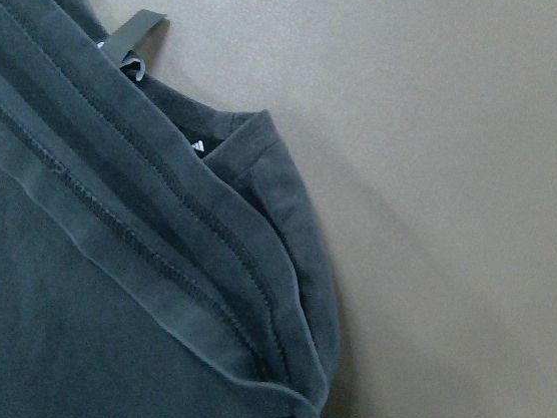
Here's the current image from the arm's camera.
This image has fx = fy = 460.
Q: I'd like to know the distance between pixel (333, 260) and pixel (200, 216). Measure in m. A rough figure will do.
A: It comes to 0.06 m.
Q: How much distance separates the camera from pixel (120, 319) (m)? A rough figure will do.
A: Estimated at 0.20 m.
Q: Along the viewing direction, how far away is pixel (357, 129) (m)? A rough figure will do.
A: Around 0.20 m.
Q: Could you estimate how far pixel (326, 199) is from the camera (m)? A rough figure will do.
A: Roughly 0.20 m from the viewpoint.
